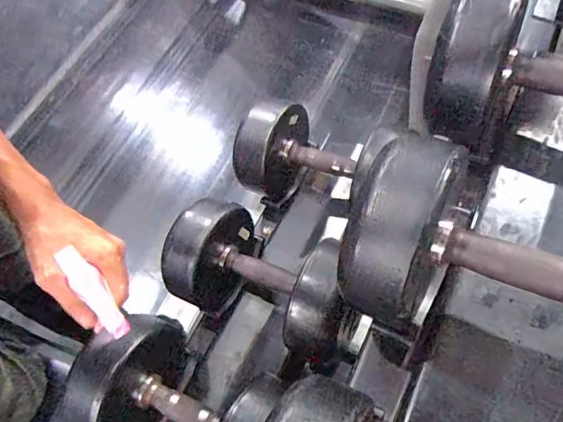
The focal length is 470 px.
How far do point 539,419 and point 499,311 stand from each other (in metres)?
0.086

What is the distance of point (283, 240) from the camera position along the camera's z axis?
83.5 cm

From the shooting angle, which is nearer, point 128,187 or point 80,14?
point 128,187

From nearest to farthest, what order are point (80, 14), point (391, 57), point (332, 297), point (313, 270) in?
point (332, 297), point (313, 270), point (391, 57), point (80, 14)

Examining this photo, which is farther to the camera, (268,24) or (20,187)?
(268,24)

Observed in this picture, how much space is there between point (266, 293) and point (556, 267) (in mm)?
466

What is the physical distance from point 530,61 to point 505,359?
0.923 feet

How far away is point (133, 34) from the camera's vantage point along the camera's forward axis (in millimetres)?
1955

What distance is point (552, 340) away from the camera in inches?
15.12

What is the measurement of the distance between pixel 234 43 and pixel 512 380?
67.33 inches

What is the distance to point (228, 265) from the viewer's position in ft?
2.286

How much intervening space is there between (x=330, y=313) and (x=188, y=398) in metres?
0.219

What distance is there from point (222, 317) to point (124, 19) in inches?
65.87

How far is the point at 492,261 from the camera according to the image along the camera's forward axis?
367mm

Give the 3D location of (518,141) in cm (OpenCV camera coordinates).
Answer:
(24.6, -7.2, 48.8)

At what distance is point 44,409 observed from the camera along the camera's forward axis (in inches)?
28.60

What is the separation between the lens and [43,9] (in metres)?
2.077

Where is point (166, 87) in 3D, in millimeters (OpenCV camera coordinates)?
(-454, -490, 1860)

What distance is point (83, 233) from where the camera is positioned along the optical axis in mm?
432

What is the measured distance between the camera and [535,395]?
0.371m

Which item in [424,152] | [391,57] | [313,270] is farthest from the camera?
[391,57]

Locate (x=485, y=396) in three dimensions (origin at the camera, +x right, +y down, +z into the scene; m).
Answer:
(0.165, 0.151, 0.381)

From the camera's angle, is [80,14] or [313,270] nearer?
[313,270]
